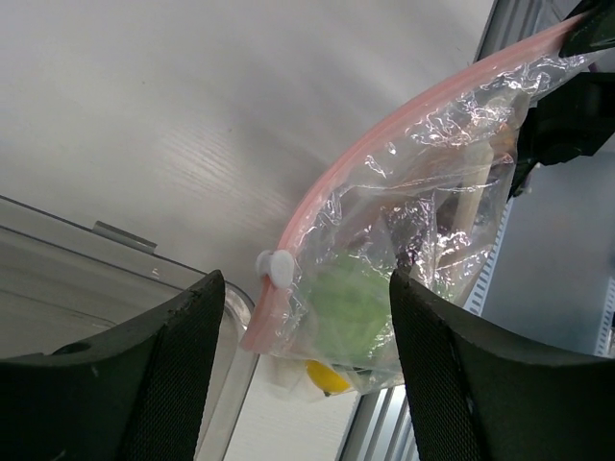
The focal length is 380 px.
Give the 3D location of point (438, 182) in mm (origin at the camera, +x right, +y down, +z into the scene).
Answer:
(66, -26, 194)

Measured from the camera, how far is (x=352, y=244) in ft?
0.598

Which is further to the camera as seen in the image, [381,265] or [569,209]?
[569,209]

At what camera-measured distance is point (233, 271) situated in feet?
1.107

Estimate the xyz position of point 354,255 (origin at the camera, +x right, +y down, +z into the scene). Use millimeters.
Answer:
(21, 11, 184)

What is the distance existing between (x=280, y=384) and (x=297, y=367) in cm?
2.3

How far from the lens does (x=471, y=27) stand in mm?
514

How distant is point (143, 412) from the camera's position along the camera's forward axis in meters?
0.077

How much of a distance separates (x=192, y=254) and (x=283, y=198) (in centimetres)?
10.1

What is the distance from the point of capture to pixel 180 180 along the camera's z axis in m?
0.315

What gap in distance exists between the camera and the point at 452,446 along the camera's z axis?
8.5 centimetres

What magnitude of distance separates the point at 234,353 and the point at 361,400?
0.217m

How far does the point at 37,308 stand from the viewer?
26.2cm

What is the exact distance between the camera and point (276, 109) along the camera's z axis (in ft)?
1.184

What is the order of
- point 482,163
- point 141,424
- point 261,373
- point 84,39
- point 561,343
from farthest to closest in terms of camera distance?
point 561,343 > point 261,373 > point 84,39 > point 482,163 > point 141,424

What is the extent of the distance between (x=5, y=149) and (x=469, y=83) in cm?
29.6

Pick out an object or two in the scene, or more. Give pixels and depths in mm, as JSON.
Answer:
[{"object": "white slider", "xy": [274, 267], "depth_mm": 159}]

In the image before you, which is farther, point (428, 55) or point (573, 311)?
point (573, 311)
